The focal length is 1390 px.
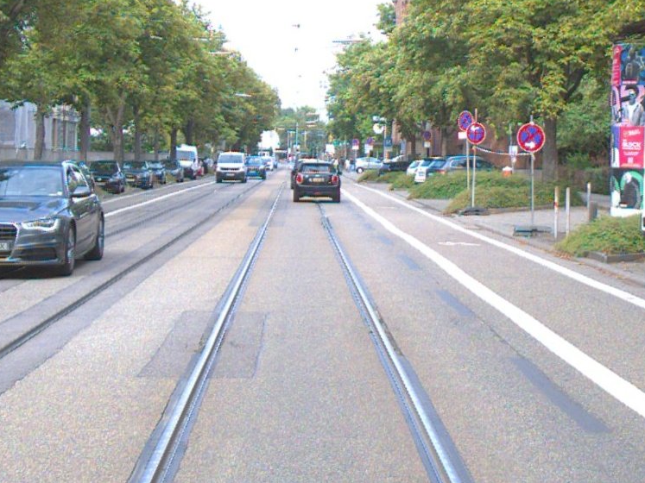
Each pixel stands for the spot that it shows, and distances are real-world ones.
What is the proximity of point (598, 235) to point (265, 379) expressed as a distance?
14895 millimetres

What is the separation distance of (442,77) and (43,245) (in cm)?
5296

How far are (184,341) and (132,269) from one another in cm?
744

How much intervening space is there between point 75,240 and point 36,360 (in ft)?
25.6

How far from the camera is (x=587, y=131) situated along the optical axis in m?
58.9

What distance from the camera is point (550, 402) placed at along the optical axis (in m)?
9.02

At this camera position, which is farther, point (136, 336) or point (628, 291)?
point (628, 291)

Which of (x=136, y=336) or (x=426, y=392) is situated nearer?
(x=426, y=392)

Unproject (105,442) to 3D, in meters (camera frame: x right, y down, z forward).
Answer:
(-1.15, 1.02, 7.49)

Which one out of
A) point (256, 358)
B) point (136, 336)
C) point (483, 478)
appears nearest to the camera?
point (483, 478)

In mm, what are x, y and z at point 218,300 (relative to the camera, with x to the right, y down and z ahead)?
(-1112, 607, 15032)

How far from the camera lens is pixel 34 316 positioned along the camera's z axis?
1347 centimetres

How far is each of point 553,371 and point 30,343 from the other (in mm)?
4205

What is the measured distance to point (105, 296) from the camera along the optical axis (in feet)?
50.7

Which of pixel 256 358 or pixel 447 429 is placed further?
pixel 256 358

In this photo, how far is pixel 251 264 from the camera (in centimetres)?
2042

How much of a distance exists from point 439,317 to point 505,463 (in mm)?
6803

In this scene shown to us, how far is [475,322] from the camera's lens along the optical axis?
13447 millimetres

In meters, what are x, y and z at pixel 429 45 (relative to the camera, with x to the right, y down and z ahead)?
(5.37, -9.42, 69.81)

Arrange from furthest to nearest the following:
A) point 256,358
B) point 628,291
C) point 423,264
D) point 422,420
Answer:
point 423,264, point 628,291, point 256,358, point 422,420

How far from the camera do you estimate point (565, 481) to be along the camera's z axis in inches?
271

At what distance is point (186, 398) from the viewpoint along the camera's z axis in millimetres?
8990

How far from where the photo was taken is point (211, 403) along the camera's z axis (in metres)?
8.74
